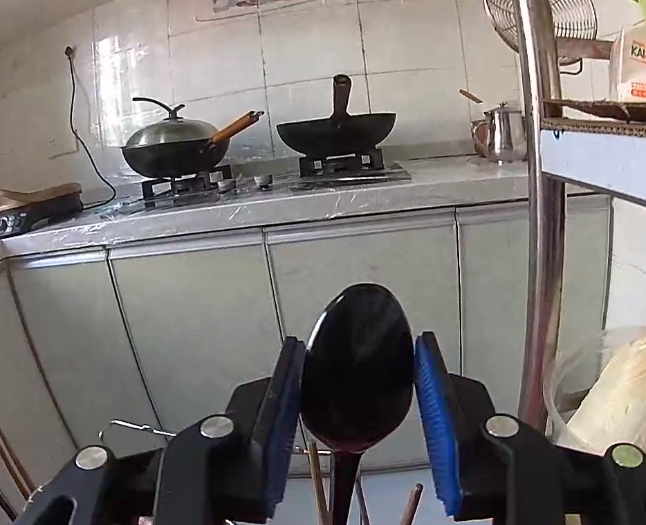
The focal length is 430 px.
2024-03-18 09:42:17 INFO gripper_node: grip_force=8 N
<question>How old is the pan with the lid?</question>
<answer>Can't tell from the photo.</answer>
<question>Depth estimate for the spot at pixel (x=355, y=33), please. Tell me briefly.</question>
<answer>Somewhere near 1245 millimeters.</answer>
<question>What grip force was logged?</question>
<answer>8 N</answer>
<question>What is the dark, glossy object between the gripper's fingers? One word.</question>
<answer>Spoon</answer>
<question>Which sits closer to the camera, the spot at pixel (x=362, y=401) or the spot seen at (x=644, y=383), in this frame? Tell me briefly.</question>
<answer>It's the spot at pixel (x=362, y=401).</answer>
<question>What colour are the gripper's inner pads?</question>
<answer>The gripper's inner pads are blue.</answer>
